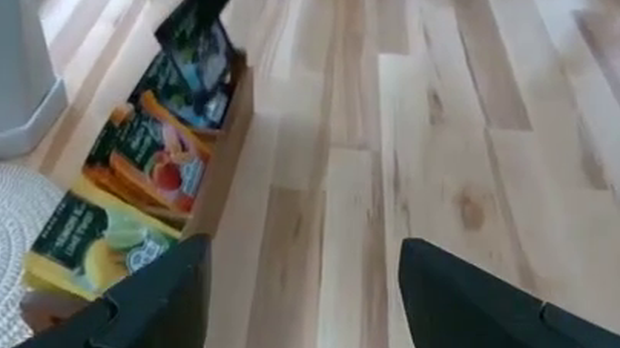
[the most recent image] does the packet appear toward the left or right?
Left
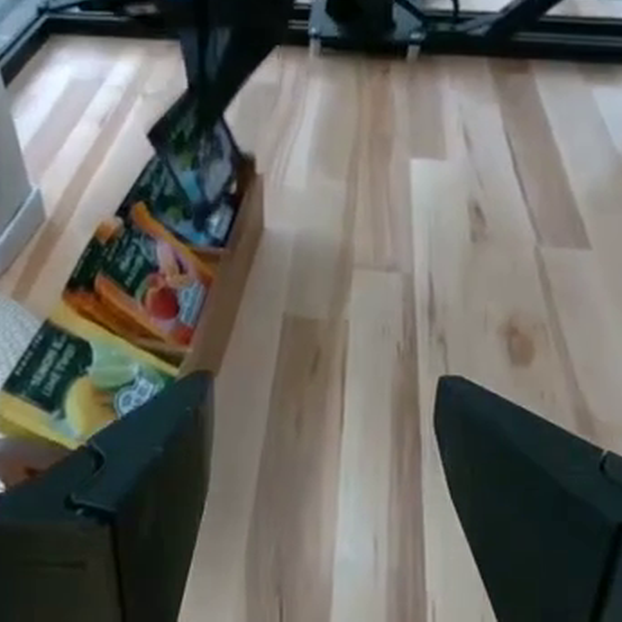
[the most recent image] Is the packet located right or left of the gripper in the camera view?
Left
